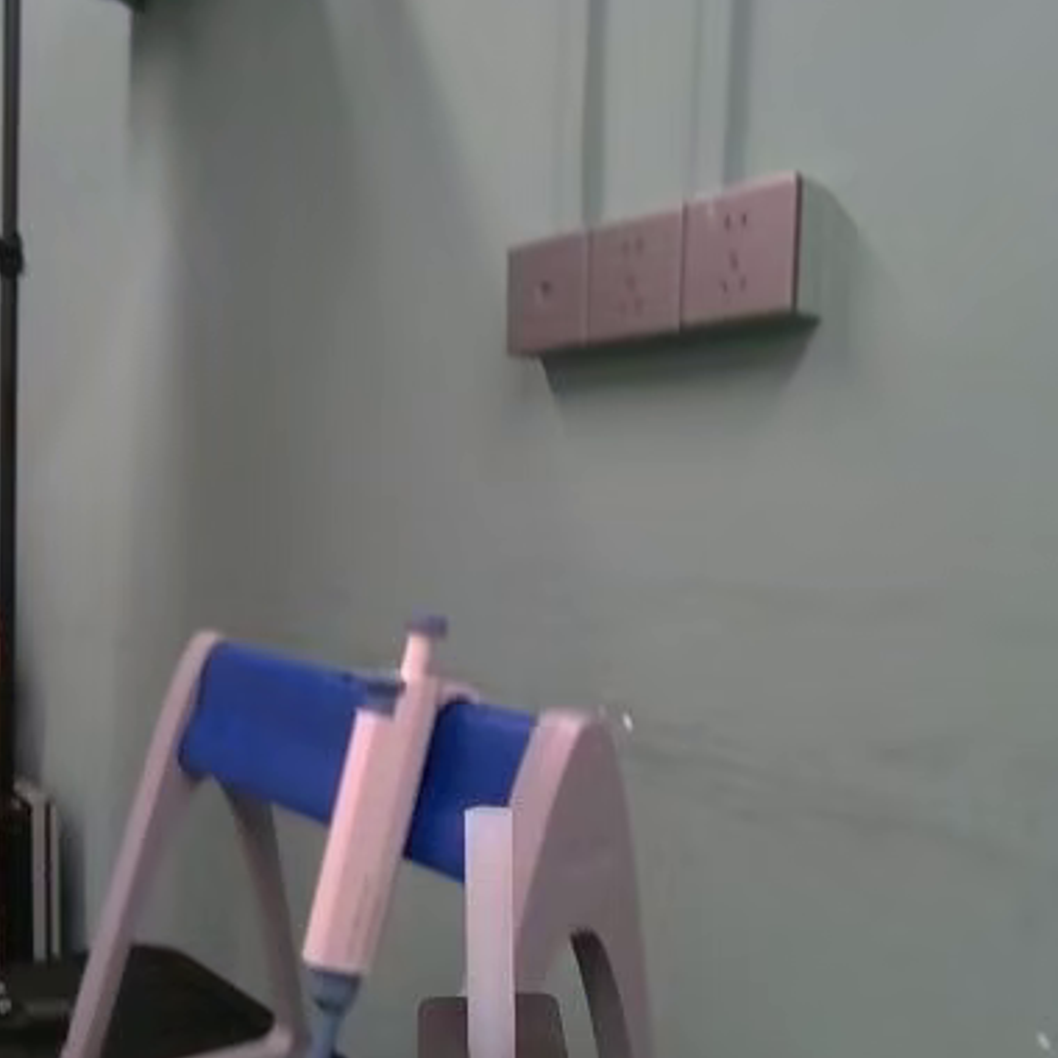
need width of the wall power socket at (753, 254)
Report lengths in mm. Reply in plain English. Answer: Something like 88mm.
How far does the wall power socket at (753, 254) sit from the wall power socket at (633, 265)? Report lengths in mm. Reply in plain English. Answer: That's roughly 99mm.
